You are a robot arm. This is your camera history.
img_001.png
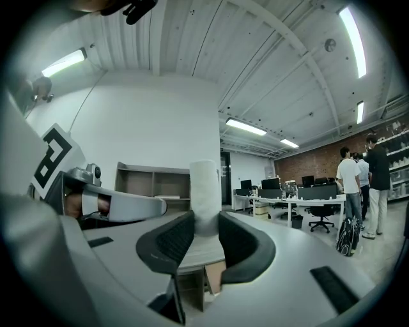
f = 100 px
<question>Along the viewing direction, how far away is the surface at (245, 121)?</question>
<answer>100.0in</answer>
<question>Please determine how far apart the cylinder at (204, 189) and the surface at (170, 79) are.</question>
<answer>66.8in</answer>
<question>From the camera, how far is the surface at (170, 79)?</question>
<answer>43.4in</answer>
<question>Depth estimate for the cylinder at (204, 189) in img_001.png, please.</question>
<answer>4.0in</answer>
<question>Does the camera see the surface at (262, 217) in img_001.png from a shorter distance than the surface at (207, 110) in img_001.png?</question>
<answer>no</answer>
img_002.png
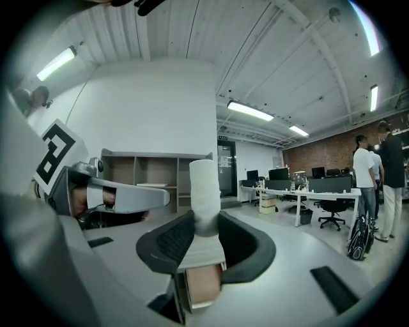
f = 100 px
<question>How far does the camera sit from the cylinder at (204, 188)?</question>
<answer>4.1in</answer>
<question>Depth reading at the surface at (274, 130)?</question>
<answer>128.4in</answer>
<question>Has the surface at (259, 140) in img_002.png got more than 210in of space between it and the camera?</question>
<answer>no</answer>
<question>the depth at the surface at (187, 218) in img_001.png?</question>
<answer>3.6in</answer>
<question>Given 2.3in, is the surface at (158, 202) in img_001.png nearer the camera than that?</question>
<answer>no</answer>
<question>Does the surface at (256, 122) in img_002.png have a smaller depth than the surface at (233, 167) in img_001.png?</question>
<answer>yes</answer>
